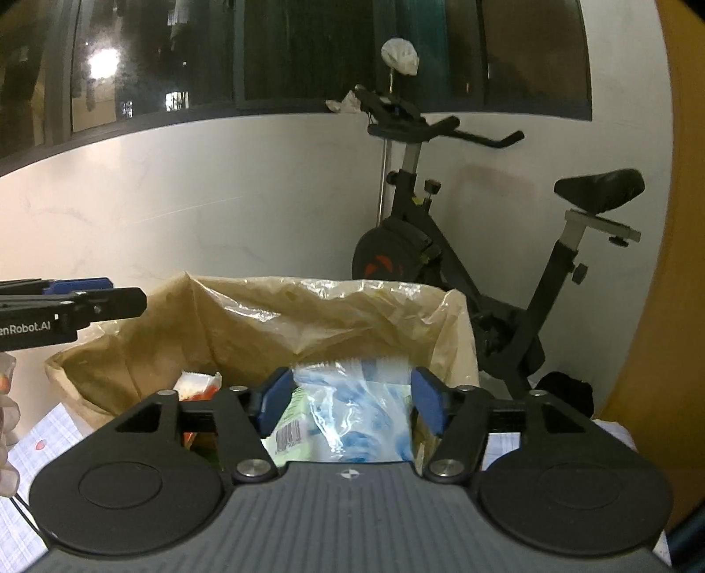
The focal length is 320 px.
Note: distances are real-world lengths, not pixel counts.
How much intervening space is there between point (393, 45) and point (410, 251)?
985 mm

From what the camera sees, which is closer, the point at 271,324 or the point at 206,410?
the point at 206,410

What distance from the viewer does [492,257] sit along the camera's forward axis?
45.15 inches

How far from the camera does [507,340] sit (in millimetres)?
913

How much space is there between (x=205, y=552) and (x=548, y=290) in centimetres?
88.8

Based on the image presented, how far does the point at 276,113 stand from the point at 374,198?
1.914 ft

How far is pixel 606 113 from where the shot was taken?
24.78 inches

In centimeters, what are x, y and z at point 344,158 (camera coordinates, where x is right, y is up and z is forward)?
(-2.5, 56.4, 130.1)

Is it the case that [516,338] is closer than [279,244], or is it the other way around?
[516,338]

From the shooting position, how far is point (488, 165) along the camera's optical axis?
1.045 metres

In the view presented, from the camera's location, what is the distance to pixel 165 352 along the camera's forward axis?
0.298 m

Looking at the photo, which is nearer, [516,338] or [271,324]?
[271,324]

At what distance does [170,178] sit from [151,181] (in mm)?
65

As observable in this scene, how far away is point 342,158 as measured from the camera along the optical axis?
50.95 inches

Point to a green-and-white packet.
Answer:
[290, 434]

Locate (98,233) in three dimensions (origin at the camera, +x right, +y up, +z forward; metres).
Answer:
(-0.811, 0.192, 0.821)

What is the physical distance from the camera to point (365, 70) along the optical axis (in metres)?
1.330

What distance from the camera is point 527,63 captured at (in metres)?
0.842
